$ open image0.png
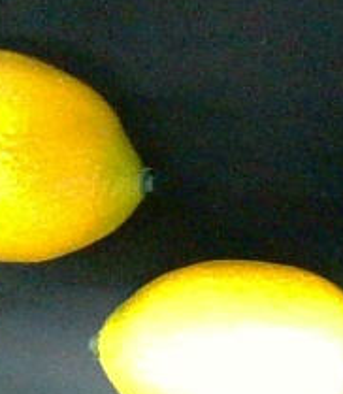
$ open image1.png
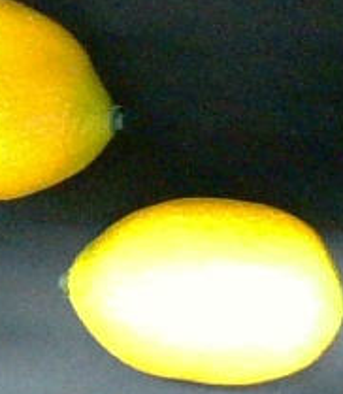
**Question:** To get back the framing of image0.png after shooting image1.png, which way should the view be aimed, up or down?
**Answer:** up

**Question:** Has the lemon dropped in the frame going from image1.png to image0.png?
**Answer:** yes

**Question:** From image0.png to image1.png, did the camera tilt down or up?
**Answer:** down

